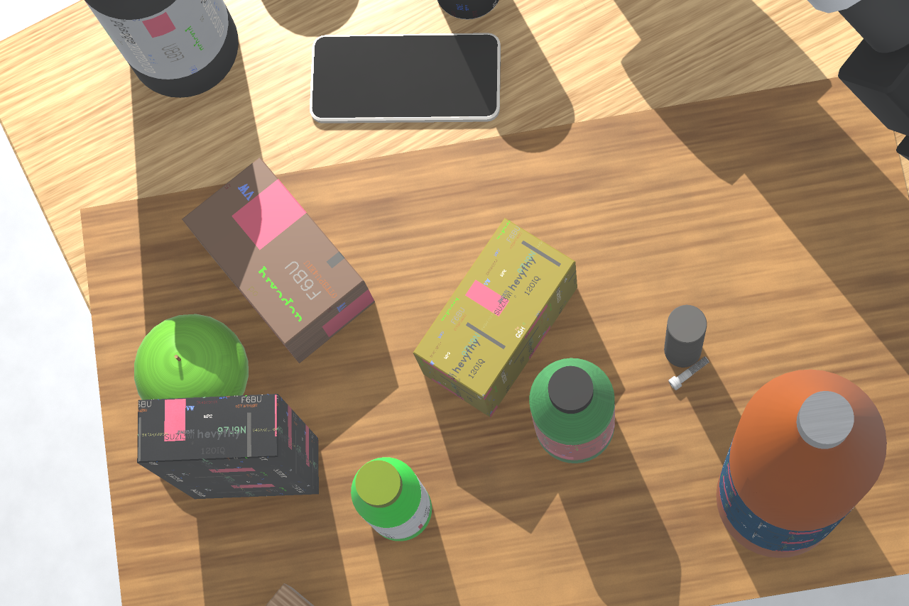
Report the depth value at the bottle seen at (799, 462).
Approx. 1.05 m
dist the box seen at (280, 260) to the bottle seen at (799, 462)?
Approx. 0.44 m
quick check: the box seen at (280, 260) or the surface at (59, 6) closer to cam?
The box seen at (280, 260)
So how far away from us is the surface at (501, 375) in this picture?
Approx. 1.28 m
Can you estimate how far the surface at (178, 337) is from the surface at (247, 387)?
Approx. 0.09 m
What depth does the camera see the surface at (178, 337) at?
Approx. 1.30 m
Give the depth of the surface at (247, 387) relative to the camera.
Approx. 1.37 m
